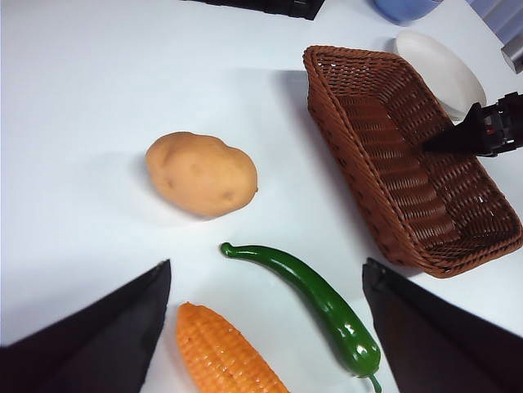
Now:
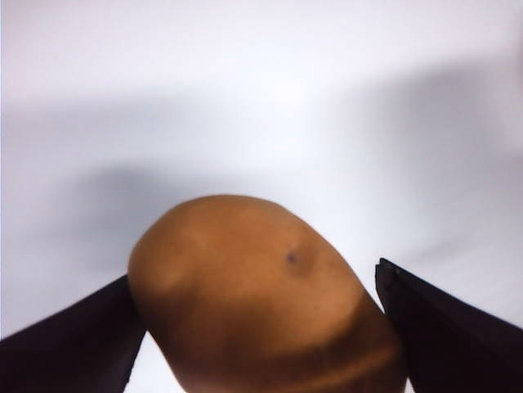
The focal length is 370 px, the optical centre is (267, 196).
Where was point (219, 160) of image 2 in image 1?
[182, 109]
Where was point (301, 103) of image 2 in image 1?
[234, 81]
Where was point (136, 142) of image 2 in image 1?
[122, 91]
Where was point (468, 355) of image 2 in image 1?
on the gripper
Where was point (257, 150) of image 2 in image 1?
[208, 105]
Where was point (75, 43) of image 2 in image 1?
[77, 34]
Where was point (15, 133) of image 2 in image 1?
[35, 78]
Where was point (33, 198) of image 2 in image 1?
[49, 116]
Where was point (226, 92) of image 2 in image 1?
[183, 71]
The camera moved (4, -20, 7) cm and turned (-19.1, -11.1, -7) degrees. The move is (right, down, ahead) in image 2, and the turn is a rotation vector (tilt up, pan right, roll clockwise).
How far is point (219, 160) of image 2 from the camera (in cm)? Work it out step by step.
Match in image 1: (182, 109)
Lens distortion: small
Without the rotation = (182, 109) rotated by (19.1, 11.1, 7) degrees = (269, -41)
Disparity in y = -41 − 160 = -201 px
Pixels from centre = -41 − 196 = -237 px
Depth = (focal length × move down − pixels from centre × move ahead) ÷ disparity = (370 × (-20) − (-237) × 7) ÷ (-201) = (-7400 − (-1659)) ÷ (-201) = -5741 ÷ (-201) = 28.6 cm
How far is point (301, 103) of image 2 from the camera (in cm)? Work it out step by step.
Match in image 1: (234, 81)
Lens distortion: small
Without the rotation = (234, 81) rotated by (19.1, 11.1, 7) degrees = (333, -77)
Disparity in y = -77 − 103 = -180 px
Pixels from centre = -77 − 196 = -273 px
Depth = (focal length × move down − pixels from centre × move ahead) ÷ disparity = (370 × (-20) − (-273) × 7) ÷ (-180) = (-7400 − (-1911)) ÷ (-180) = -5489 ÷ (-180) = 30.5 cm
